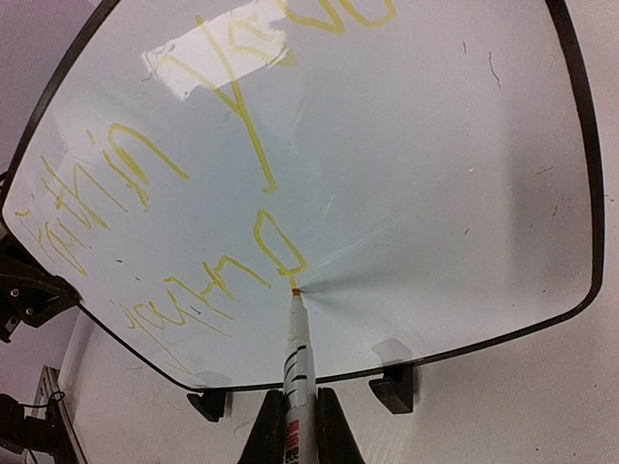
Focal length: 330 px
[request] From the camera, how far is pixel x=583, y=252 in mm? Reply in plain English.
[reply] Estimated at 103 mm.
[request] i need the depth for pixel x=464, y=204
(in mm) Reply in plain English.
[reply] Looks like 102 mm.
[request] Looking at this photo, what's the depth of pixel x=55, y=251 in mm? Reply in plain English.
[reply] The camera is 167 mm from pixel x=55, y=251.
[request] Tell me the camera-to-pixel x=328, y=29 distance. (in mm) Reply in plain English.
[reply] The camera is 77 mm from pixel x=328, y=29.
